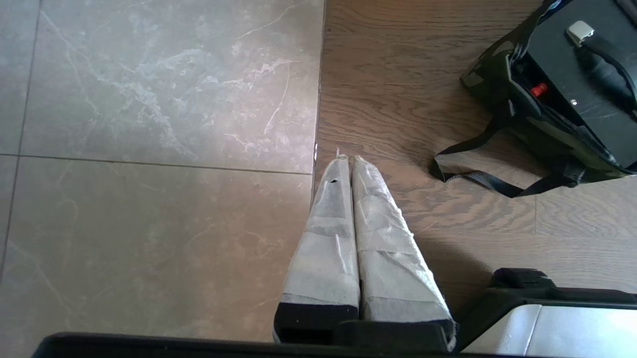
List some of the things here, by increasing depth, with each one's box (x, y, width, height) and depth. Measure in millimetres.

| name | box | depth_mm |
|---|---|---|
| black plastic device | [527, 0, 110, 168] | 487 |
| camouflage tool bag | [429, 0, 208, 198] | 501 |

